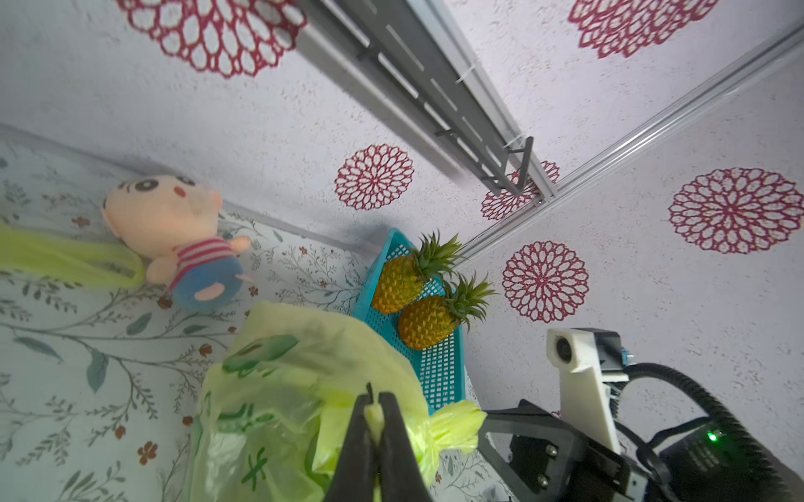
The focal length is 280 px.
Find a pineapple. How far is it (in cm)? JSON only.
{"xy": [434, 316], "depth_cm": 59.4}
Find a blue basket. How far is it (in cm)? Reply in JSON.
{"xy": [436, 363], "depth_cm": 61.1}
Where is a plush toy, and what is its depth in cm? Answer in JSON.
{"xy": [160, 211], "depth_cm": 29.7}
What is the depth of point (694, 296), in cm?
56.8
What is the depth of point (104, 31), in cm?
28.3
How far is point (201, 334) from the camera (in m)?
0.352
